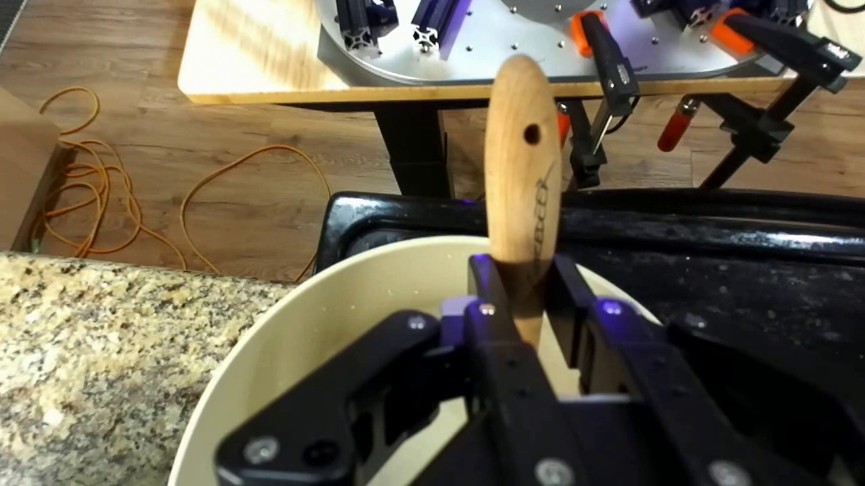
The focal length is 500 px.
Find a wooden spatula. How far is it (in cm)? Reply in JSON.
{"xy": [521, 144], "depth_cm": 14.9}
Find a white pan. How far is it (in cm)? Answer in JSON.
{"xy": [409, 274], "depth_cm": 25.9}
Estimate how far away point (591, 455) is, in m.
0.081
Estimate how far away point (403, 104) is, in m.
0.474
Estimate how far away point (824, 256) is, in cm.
33.9
